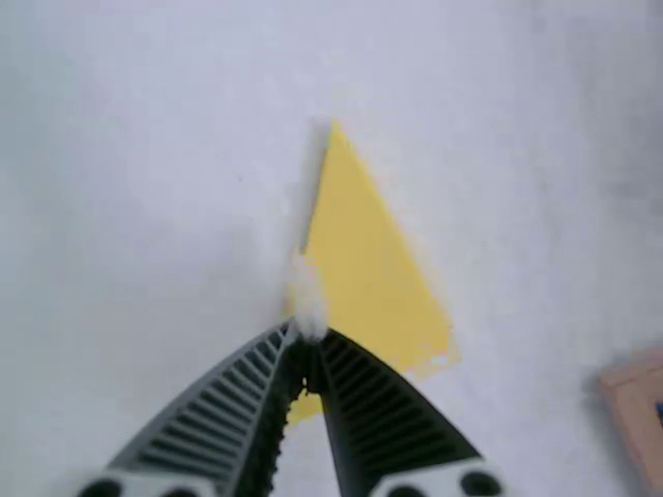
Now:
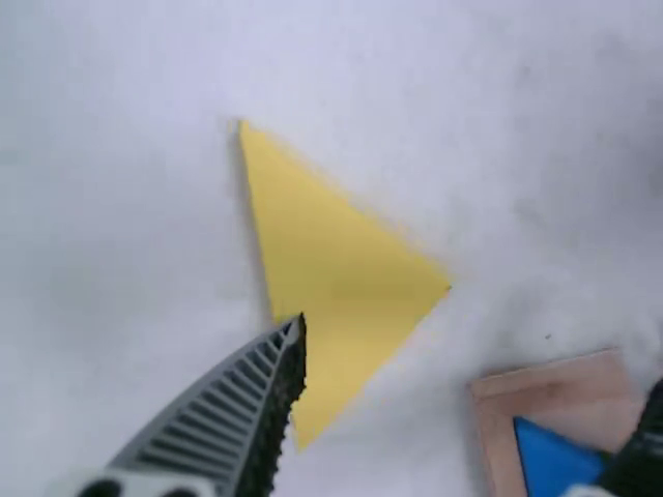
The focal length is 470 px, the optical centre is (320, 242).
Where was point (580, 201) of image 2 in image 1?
[657, 159]
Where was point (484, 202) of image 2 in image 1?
[562, 180]
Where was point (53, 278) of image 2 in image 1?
[180, 328]
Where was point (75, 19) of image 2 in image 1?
[177, 99]
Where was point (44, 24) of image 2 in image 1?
[153, 109]
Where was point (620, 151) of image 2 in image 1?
out of view
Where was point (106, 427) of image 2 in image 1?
hidden
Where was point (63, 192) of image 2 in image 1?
[182, 248]
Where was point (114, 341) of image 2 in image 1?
hidden
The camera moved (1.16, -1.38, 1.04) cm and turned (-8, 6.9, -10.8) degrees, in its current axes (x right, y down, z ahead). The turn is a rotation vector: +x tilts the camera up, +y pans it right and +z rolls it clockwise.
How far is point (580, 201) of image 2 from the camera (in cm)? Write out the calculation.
Match in image 1: (657, 159)
Lens distortion: small
With the camera's turn undone = (657, 159) rotated by (8, -6.9, 10.8) degrees = (599, 156)
Disparity in y = 156 - 201 = -45 px
Pixels from centre = 156 - 242 = -86 px
Depth = (focal length · move down - pixels from centre · move ahead) / disparity = (470 · (-1.38) - (-86) · 1.04) / (-45) = (-648.6 - (-89.44)) / (-45) = -559.16 / (-45) = 12.4 cm
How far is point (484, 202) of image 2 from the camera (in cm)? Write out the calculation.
Match in image 1: (562, 180)
Lens distortion: small
With the camera's turn undone = (562, 180) rotated by (8, -6.9, 10.8) degrees = (512, 157)
Disparity in y = 157 - 202 = -45 px
Pixels from centre = 157 - 242 = -85 px
Depth = (focal length · move down - pixels from centre · move ahead) / disparity = (470 · (-1.38) - (-85) · 1.04) / (-45) = (-648.6 - (-88.4)) / (-45) = -560.2 / (-45) = 12.4 cm
